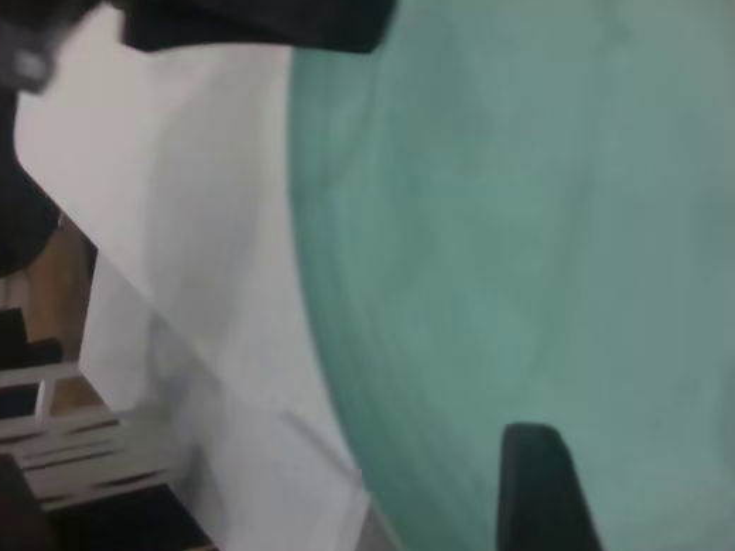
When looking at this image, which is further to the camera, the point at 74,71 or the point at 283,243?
the point at 74,71

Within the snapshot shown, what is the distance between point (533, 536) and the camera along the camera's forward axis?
0.094 m

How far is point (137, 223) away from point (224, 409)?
327 millimetres

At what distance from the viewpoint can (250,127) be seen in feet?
1.593

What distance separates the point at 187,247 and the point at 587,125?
307 millimetres

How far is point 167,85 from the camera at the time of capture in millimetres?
554

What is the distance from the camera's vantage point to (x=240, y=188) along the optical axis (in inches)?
19.47

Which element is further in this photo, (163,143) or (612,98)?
(163,143)

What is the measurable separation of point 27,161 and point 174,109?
0.808 feet

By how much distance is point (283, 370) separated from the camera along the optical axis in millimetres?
469

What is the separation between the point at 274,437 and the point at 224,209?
35.8cm

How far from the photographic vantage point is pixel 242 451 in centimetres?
85.1

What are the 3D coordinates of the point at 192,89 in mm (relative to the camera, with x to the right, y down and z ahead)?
(-108, -115, 530)

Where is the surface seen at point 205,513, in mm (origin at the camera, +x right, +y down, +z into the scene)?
(-171, 252, 910)

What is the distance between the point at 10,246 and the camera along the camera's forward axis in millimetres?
1373

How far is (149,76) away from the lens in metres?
0.571

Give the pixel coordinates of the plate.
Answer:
[546, 208]

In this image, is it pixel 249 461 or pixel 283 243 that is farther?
pixel 249 461
